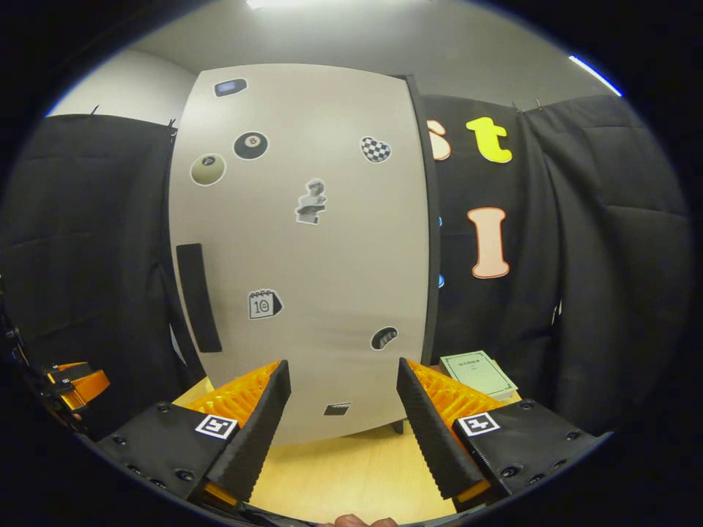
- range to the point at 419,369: 0.12 m
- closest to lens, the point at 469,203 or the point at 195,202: The point at 195,202
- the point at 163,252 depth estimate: 0.78 m
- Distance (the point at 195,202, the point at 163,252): 0.84 m
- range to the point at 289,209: 0.28 m
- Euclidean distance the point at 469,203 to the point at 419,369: 0.85 m
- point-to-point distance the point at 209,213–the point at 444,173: 0.82 m
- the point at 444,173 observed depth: 0.78 m
